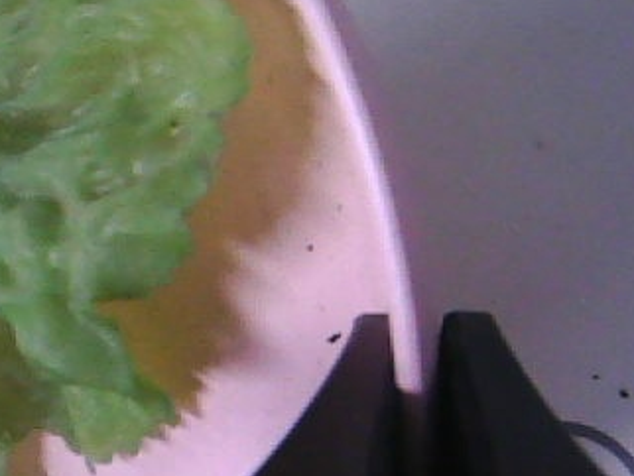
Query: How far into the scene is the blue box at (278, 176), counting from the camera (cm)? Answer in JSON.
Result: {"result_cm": null}
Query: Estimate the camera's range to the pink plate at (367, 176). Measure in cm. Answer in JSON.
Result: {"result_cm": 12.7}
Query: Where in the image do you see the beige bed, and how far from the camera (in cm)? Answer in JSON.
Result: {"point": null, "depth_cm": null}
